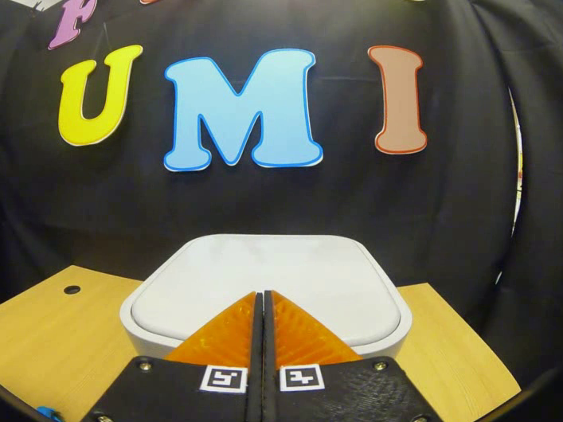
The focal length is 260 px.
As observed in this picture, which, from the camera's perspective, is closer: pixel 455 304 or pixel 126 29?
pixel 126 29

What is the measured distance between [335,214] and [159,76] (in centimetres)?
56.1

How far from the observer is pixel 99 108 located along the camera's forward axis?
0.475 m

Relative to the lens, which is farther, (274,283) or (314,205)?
(314,205)

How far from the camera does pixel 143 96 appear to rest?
1.580 feet

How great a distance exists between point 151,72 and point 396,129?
607 millimetres

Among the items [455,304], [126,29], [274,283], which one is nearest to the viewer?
[274,283]

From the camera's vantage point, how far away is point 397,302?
16.6cm

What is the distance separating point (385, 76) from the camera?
0.472m

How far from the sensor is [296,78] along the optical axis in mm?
459

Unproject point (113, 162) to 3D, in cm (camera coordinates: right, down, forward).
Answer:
(-42.2, -13.3, 52.4)

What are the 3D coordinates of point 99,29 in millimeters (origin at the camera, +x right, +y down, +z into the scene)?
(-556, -627, 420)

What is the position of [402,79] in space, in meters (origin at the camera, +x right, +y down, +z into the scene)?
(0.296, -0.344, 0.475)

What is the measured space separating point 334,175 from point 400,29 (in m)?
0.487

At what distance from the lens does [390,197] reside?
0.574 meters

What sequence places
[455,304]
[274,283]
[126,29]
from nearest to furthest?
[274,283] → [126,29] → [455,304]

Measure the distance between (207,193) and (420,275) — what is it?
0.647 meters

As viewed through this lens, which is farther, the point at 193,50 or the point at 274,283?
the point at 193,50

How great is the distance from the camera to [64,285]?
1.739ft

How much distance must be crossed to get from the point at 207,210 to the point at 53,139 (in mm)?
556

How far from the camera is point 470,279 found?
599 mm

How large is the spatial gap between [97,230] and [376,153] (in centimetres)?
76.9

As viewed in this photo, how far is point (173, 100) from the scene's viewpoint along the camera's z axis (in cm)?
48.5
